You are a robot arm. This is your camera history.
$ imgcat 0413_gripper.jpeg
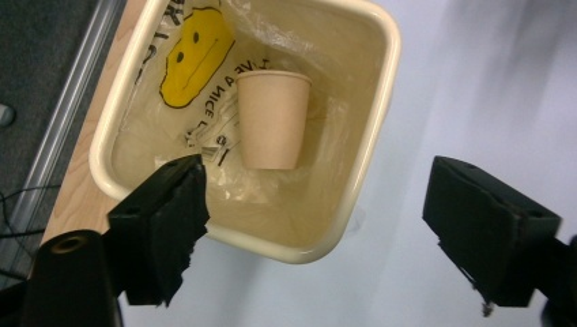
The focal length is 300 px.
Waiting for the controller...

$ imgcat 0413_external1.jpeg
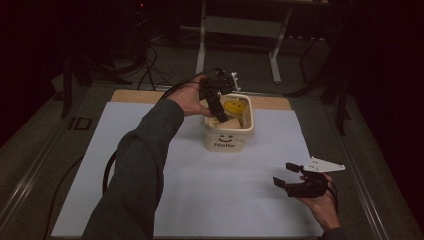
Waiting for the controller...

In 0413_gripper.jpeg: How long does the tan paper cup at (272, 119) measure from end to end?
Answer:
about 8.3 cm
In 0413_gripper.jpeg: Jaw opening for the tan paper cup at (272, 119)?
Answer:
about 5.8 cm
